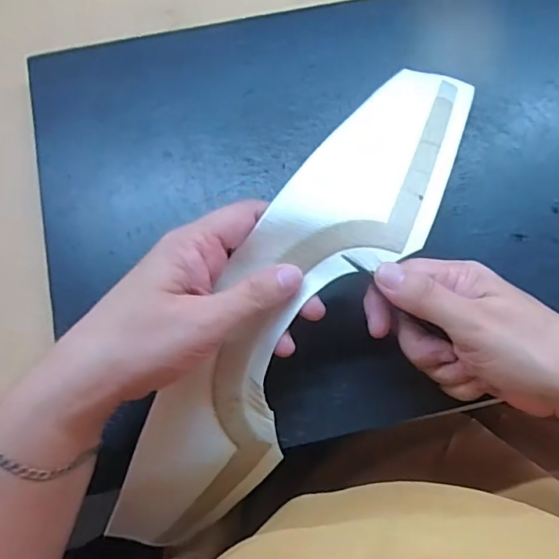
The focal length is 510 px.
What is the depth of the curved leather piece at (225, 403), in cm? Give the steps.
Opposite edges: (442, 77), (133, 541)
Physical span ≈ 33.1 cm
Span in pixels = √((442 - 133)² + (541 - 77)²) = 557 px
Depth = focal length · physical span / span in pixels = 510 · 33.1 / 557 = 30.3 cm
